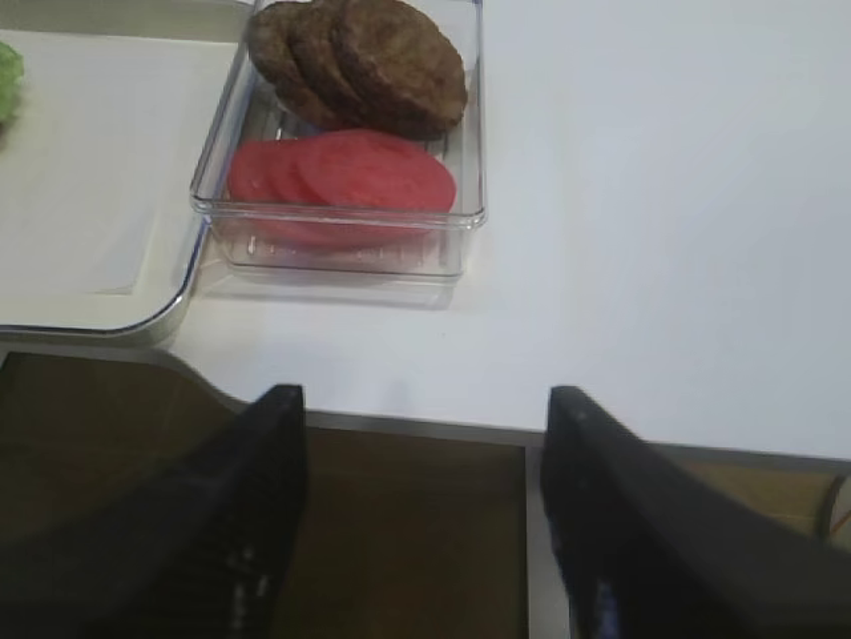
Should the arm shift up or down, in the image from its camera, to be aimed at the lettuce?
Looks like up.
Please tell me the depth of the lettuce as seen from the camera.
Approximately 14.1 in.
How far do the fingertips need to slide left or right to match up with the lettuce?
Roughly 9.0 in left.
